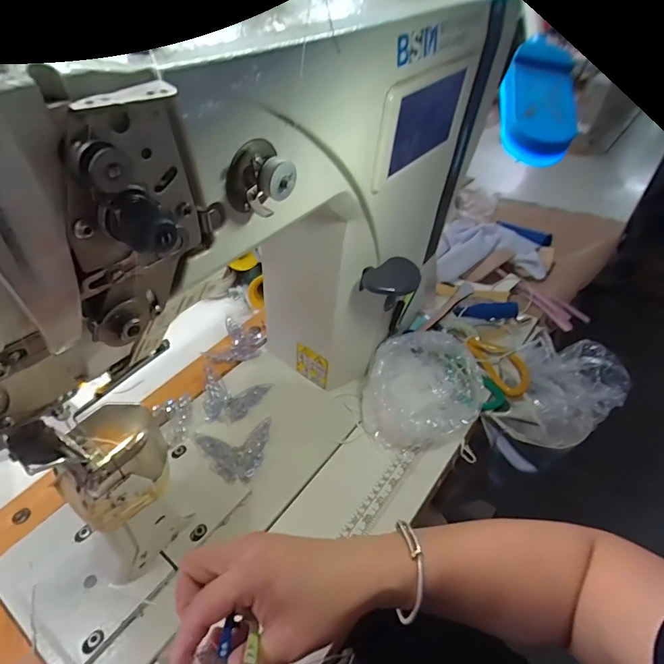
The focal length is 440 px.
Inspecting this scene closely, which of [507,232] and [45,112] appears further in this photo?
[507,232]

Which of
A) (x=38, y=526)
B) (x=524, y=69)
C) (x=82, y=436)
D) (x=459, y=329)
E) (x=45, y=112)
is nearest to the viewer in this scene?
(x=45, y=112)

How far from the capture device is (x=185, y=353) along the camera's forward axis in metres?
0.622

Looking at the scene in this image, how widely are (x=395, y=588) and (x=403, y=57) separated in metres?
0.346

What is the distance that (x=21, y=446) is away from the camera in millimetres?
260

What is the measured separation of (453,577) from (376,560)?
0.059 meters

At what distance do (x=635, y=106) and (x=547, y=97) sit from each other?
139.9 cm

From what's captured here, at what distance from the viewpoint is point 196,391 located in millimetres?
564

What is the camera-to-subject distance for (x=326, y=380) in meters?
0.553

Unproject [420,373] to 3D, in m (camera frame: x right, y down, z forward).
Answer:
(0.113, 0.053, 0.555)

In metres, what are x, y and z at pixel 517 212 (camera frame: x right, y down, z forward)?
(0.400, -0.256, 0.937)

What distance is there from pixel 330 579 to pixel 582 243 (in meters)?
0.691

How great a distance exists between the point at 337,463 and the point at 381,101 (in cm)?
38.7

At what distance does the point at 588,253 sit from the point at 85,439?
0.772 metres

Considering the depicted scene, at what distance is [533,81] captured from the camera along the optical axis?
187 millimetres

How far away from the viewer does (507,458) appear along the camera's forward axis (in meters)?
0.592

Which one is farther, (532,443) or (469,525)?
(532,443)

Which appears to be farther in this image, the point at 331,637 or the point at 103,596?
the point at 103,596

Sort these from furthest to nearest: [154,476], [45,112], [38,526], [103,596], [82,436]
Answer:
[38,526] → [103,596] → [154,476] → [82,436] → [45,112]

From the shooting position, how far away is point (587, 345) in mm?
562

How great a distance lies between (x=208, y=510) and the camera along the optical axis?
0.447 meters

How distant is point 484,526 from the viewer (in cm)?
32.9

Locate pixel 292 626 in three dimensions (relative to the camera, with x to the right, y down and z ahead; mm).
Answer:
(-23, 169, 250)
